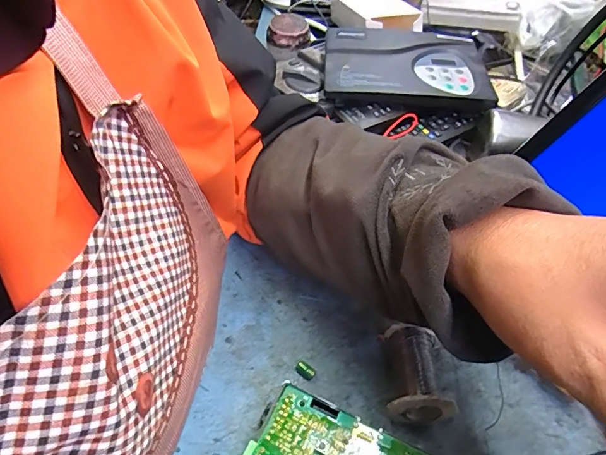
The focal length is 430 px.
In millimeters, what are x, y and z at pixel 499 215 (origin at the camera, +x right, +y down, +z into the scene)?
(88, -6, 191)

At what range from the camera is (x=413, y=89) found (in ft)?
1.62

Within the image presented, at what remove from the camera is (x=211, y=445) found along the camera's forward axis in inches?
10.83

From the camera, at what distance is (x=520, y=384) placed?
32.4cm

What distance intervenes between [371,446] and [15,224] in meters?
0.20

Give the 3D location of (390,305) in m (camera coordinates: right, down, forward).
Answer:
(0.050, 0.044, 0.244)

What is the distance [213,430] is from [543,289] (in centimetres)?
22.2

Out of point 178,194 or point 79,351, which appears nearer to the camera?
point 79,351

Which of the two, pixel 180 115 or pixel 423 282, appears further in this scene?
pixel 180 115

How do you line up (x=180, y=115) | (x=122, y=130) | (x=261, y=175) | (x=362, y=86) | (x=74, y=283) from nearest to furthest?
(x=74, y=283), (x=122, y=130), (x=180, y=115), (x=261, y=175), (x=362, y=86)

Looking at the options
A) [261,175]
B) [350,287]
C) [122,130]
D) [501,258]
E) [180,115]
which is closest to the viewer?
[501,258]

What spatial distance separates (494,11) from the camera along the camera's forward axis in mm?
712

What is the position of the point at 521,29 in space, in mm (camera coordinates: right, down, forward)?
(349, -316, 683)

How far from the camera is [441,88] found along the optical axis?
1.648 feet

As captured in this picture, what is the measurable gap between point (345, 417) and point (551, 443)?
162 millimetres

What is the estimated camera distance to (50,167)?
0.496ft

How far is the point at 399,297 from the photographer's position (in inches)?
8.96

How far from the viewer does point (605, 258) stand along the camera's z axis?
148mm

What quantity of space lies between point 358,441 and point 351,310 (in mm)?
128

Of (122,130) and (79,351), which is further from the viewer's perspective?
(122,130)

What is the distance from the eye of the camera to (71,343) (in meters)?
0.14

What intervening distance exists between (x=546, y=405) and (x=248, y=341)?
0.23 meters

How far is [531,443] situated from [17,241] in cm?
32.9
